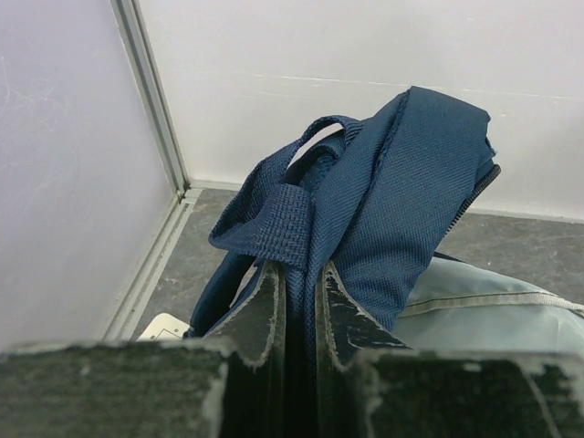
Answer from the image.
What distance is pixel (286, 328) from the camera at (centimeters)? 9.0
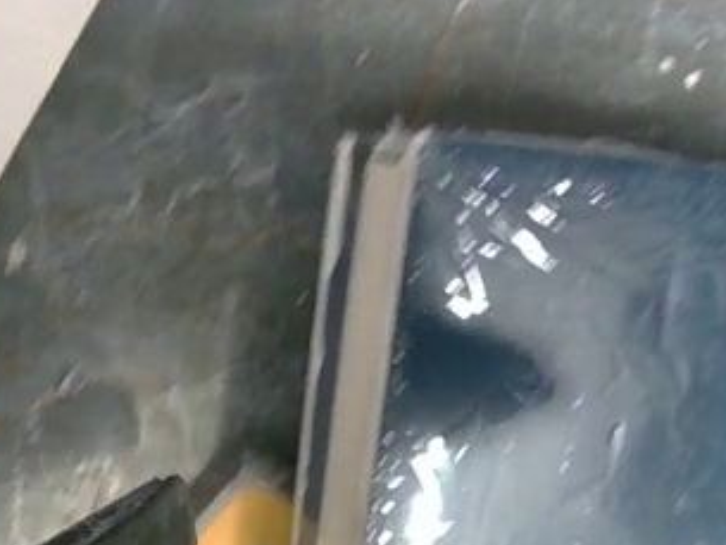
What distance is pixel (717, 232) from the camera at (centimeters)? 16.4
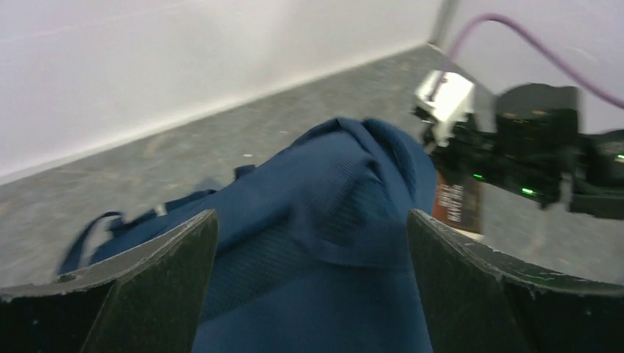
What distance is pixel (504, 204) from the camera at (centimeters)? 62.6
